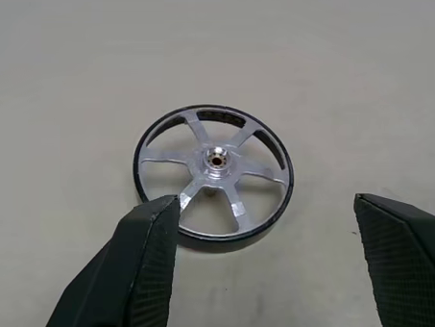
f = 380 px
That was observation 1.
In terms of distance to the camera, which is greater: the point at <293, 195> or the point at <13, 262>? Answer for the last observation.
The point at <293, 195>

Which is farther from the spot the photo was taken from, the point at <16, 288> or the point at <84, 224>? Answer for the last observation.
The point at <84, 224>

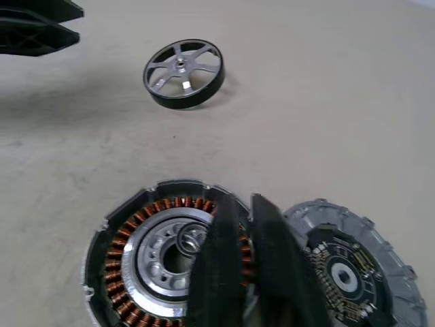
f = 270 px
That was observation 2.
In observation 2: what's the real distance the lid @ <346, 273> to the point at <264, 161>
About 9.3 centimeters

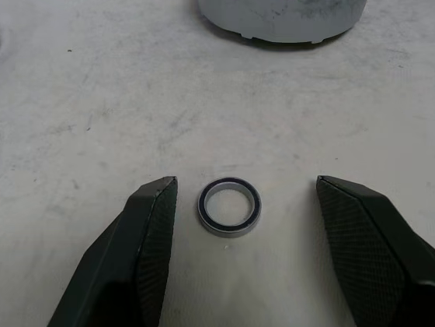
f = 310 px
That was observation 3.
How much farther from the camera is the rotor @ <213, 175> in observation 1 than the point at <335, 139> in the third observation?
4.6 centimeters

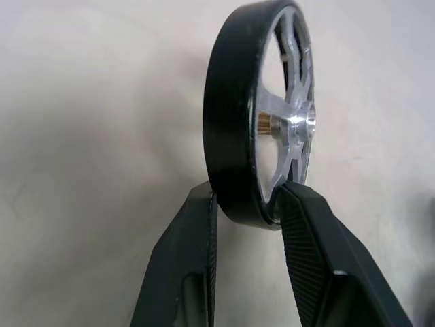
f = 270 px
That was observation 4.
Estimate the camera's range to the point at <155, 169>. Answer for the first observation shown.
About 19.1 centimeters

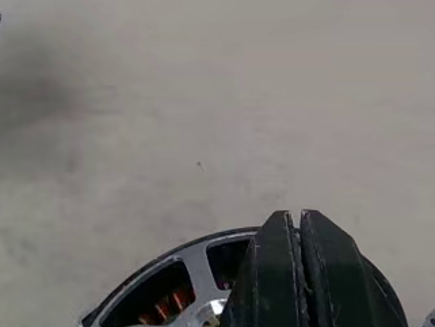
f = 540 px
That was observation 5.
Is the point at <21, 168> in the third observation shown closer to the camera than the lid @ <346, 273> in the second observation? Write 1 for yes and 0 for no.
1

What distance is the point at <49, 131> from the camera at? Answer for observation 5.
About 24.3 centimeters

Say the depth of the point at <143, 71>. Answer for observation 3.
About 13.9 centimeters

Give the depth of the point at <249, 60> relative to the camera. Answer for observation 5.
About 28.6 centimeters

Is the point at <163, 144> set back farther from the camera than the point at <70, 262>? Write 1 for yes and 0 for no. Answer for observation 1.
1

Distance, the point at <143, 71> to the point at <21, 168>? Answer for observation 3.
About 6.5 centimeters

